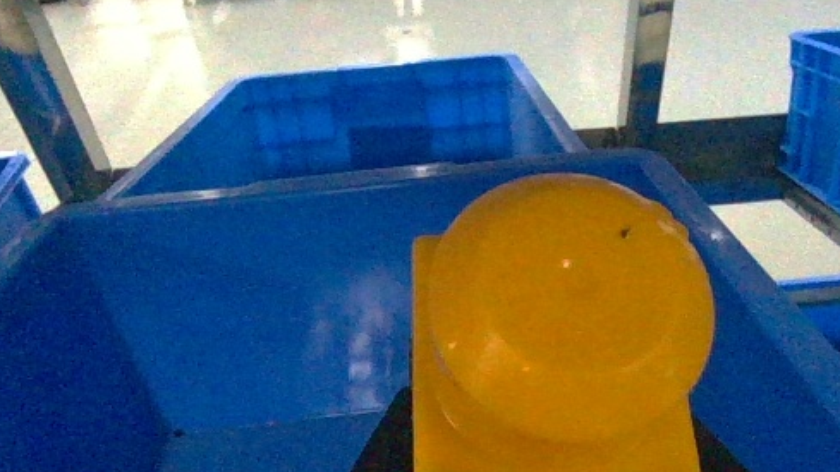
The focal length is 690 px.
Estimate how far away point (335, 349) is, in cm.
44.4
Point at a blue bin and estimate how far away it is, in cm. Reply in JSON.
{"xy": [471, 108], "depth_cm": 81.2}
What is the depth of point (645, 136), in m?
0.829
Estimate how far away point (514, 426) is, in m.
0.063
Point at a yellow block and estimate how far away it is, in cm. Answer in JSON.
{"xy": [566, 297], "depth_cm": 6.4}
